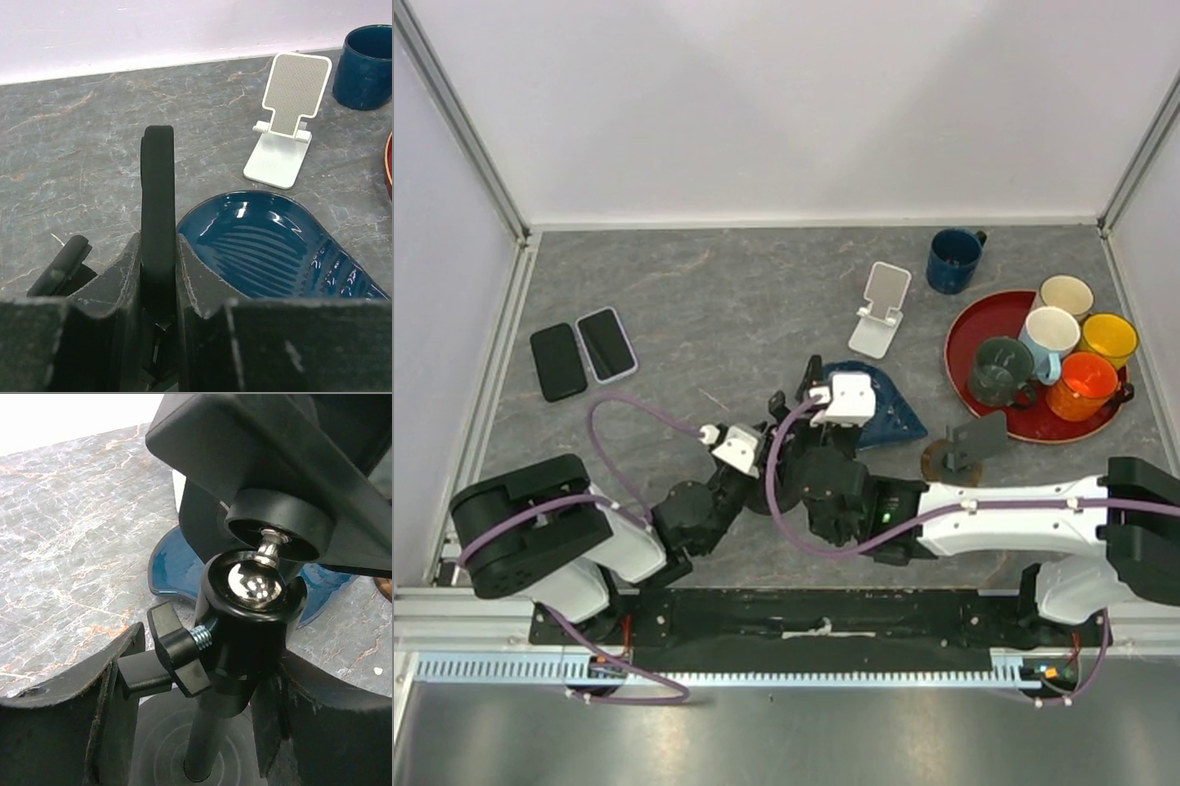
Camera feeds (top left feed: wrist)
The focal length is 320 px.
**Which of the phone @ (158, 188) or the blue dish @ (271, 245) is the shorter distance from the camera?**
The phone.

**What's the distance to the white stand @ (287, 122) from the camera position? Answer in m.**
Approx. 0.391m.

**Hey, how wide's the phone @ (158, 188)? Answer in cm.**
Approx. 1.2cm.

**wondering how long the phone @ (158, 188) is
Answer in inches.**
Approx. 2.9in.

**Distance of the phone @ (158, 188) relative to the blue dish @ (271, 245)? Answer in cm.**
Approx. 27.1cm.

